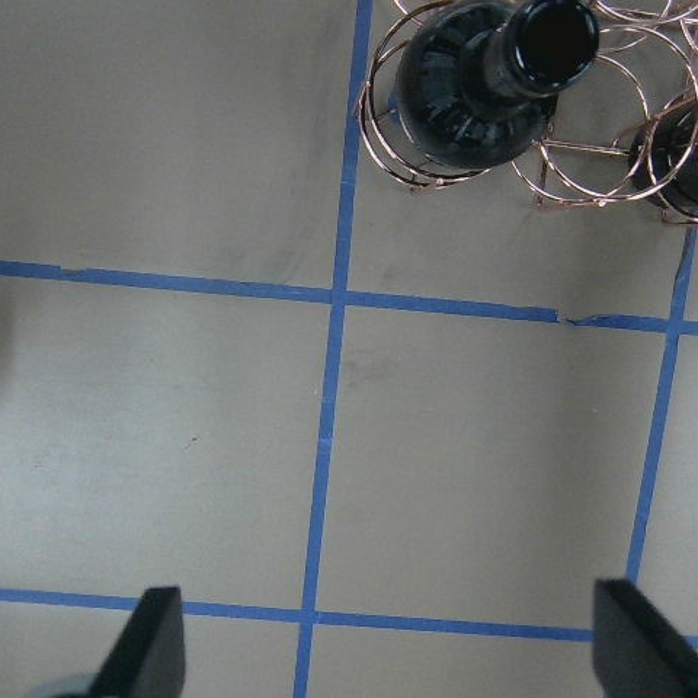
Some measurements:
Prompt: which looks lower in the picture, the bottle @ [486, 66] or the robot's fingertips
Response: the robot's fingertips

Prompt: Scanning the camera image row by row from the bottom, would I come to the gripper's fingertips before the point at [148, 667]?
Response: no

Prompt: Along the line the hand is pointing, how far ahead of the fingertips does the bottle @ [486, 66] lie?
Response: ~84 mm

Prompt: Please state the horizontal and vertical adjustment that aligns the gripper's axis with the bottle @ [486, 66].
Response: 40 mm to the right, 149 mm up

